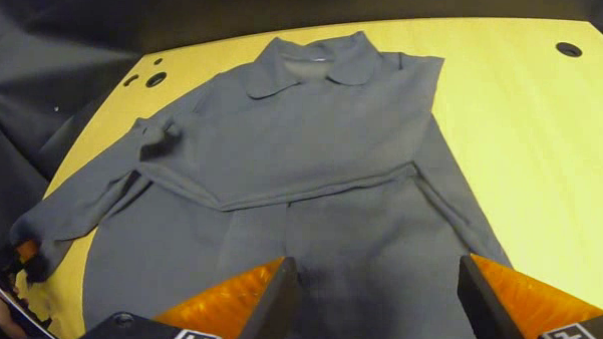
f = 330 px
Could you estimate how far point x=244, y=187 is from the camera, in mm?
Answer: Point x=244, y=187 sits about 376 mm away.
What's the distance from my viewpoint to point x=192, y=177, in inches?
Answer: It's 15.9 in away.
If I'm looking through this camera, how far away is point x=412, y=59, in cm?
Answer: Roughly 44.3 cm from the viewpoint.
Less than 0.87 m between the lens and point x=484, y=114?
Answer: Yes.
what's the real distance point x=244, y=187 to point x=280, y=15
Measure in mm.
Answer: They're about 427 mm apart.
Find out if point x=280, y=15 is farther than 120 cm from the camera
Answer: No.
